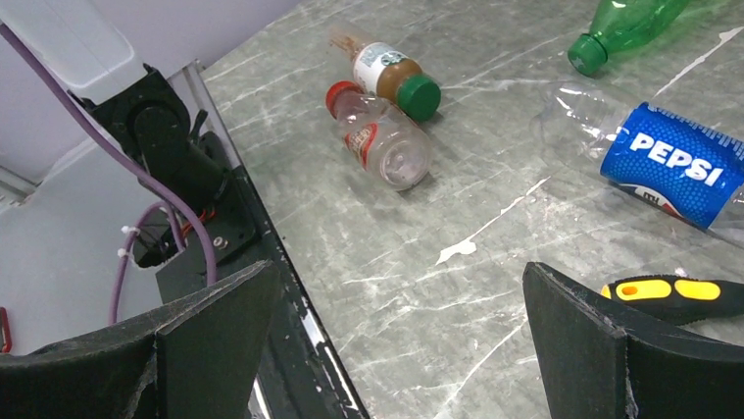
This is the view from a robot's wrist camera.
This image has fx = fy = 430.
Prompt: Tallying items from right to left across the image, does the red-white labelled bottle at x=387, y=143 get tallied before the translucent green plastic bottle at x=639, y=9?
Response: no

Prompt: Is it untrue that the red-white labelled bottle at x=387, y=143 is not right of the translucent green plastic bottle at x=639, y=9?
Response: no

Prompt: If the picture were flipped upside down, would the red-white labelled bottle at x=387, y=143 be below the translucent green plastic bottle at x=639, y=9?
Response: no

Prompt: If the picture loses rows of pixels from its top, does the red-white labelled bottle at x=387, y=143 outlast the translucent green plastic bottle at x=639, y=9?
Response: yes

